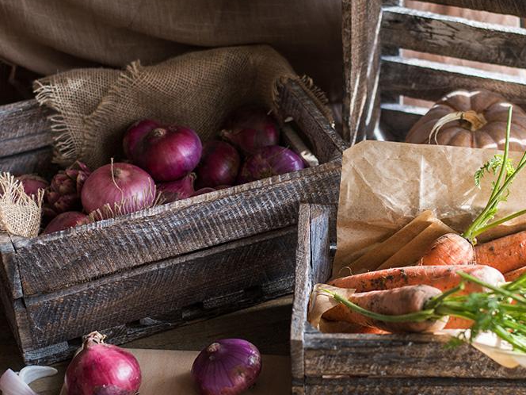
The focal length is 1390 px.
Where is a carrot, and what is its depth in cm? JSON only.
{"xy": [420, 278], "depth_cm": 127.8}
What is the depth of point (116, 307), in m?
1.383
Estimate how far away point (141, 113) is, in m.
1.580
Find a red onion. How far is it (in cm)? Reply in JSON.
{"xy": [102, 374], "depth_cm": 128.5}
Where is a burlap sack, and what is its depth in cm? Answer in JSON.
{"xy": [156, 97], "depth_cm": 157.8}
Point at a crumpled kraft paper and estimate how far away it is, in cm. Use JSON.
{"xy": [447, 191], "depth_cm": 135.0}
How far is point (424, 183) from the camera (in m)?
1.352
